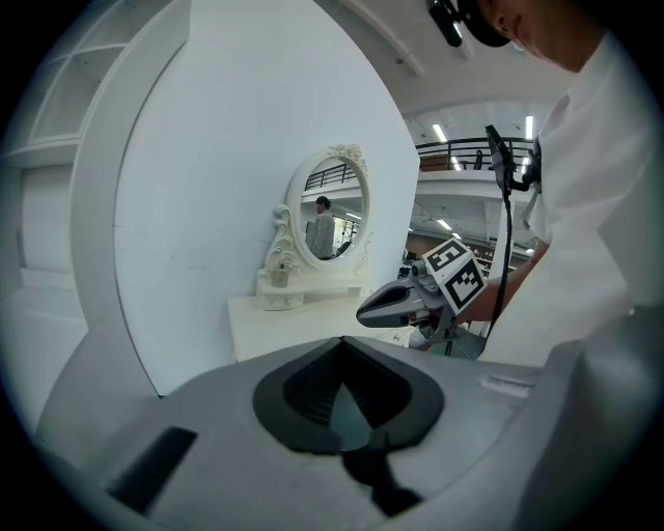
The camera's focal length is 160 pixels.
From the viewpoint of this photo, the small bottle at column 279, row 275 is 69.3 cm away.
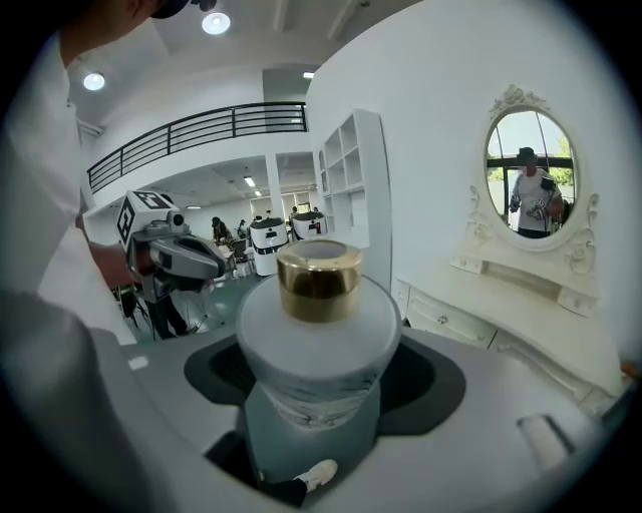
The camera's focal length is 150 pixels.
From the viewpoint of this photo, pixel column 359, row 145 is 113.3 cm away.
